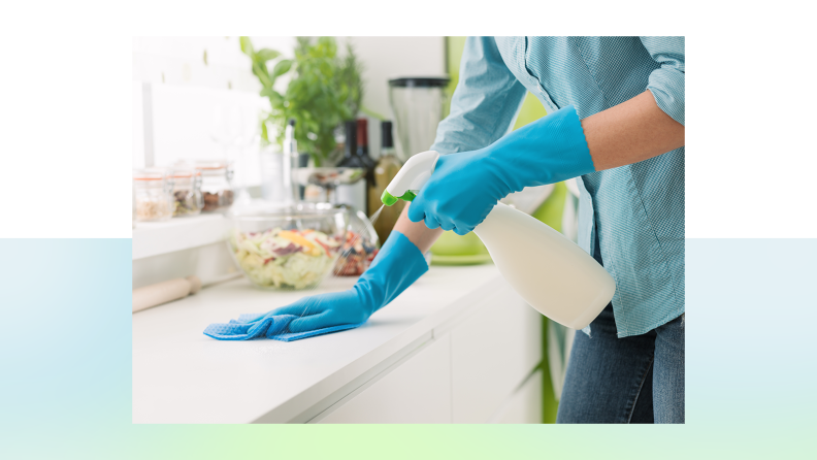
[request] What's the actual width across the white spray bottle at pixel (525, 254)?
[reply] About 0.081 metres.
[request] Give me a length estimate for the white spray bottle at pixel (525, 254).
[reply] About 0.292 metres.
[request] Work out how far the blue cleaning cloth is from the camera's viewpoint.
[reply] About 1.193 metres.
